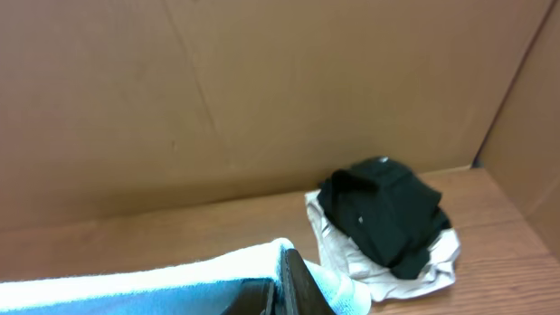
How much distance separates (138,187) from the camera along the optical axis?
76.3 centimetres

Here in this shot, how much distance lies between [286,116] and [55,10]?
42.8 centimetres

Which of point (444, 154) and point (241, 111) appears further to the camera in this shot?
point (444, 154)

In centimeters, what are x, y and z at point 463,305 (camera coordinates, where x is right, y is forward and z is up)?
(35.5, 56.5, -28.6)

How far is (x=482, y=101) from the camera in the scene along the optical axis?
0.663 meters

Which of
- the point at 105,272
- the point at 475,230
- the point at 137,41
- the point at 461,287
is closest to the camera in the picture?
the point at 137,41

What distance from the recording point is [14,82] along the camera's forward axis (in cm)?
51.1

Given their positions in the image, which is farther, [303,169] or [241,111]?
[303,169]

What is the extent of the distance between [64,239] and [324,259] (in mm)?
729

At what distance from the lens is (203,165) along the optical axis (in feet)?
2.372

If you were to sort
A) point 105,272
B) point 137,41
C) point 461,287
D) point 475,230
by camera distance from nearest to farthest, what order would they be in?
point 137,41, point 461,287, point 475,230, point 105,272

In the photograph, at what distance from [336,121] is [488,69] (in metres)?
0.324

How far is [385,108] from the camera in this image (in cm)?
65.0

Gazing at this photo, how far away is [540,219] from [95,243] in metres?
1.088

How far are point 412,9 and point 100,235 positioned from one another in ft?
3.032

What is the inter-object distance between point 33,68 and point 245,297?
62.8 centimetres

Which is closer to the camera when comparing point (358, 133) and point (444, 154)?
point (358, 133)

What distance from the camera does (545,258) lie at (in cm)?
60.4

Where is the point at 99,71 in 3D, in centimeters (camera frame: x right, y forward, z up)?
(-32.1, 51.4, 15.3)

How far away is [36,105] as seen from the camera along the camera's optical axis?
54.9 centimetres

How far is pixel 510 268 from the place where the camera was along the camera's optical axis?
0.599m

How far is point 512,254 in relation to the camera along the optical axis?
2.031ft

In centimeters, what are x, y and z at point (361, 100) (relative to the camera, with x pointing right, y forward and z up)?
(17.4, 62.8, 12.1)
